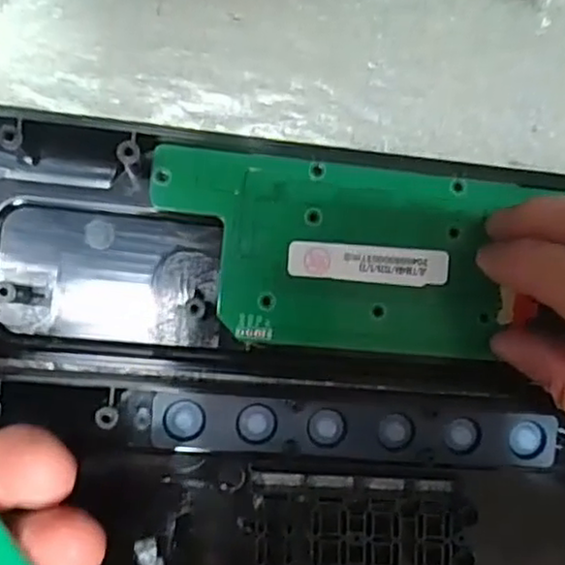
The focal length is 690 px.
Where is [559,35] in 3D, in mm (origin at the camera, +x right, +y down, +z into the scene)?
(90, -80, 228)

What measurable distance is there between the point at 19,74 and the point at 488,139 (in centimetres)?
14.6

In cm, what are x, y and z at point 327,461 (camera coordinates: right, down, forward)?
(1.4, 5.6, 21.3)

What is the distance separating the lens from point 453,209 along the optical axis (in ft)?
0.700

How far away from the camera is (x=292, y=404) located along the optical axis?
0.213 meters

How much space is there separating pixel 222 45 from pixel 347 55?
3.9 centimetres

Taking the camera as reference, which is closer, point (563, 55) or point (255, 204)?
point (255, 204)

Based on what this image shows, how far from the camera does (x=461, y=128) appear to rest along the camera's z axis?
0.225m

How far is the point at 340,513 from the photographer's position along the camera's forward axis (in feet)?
0.683

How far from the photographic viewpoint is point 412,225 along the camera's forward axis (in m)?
0.213

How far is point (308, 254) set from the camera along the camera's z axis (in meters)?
0.208

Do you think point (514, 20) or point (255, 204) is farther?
point (514, 20)

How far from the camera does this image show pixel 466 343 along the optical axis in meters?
0.210

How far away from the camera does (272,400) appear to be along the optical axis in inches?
8.35

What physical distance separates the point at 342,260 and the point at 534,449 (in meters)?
0.089

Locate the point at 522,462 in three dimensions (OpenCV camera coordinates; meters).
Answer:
(0.078, 0.059, 0.219)

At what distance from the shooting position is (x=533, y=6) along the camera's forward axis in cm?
22.9

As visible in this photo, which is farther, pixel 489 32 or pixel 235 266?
pixel 489 32

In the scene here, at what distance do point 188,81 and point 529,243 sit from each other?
0.112m

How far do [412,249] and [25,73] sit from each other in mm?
126

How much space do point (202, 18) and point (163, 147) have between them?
0.044 m
